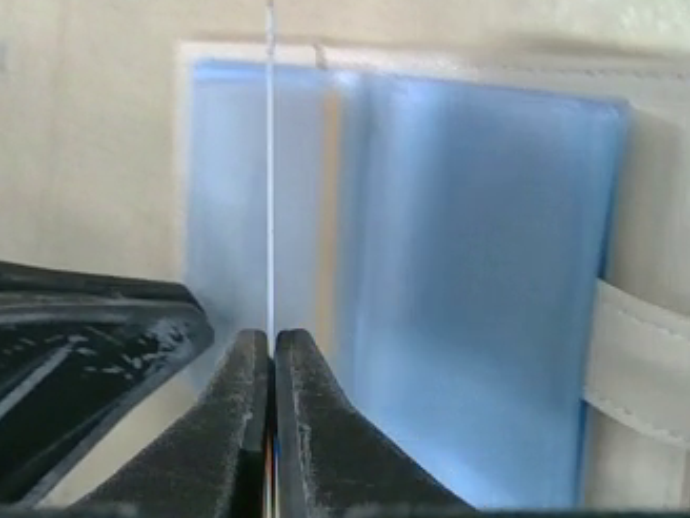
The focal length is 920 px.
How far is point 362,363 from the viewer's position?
8.43 inches

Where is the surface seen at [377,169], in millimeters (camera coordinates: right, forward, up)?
(7, 203, 20)

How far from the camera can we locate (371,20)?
21.1 cm

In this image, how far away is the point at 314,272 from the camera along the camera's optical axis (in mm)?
224

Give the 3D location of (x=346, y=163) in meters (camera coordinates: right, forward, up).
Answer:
(0.000, 0.210, 0.022)

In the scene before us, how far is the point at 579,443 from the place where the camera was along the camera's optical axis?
0.567 ft

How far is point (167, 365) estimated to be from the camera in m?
0.227

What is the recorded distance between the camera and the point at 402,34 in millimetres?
205

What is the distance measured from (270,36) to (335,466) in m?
0.166

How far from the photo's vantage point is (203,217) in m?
0.252

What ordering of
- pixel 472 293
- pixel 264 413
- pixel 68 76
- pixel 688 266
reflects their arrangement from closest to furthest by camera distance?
pixel 264 413, pixel 688 266, pixel 472 293, pixel 68 76

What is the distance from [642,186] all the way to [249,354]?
0.267 ft

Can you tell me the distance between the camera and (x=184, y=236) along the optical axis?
0.265 metres

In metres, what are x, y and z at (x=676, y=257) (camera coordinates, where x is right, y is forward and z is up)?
(0.058, 0.164, 0.000)

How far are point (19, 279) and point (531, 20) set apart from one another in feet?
0.442

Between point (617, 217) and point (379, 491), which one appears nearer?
point (379, 491)

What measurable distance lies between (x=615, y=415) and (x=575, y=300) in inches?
0.84

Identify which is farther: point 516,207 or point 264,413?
point 516,207

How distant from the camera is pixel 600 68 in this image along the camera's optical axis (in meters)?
0.170

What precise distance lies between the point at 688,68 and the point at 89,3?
0.685ft

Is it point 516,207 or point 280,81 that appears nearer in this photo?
point 516,207

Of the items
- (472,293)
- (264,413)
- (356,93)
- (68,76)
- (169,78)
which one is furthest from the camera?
(68,76)

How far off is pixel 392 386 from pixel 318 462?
11.9 cm
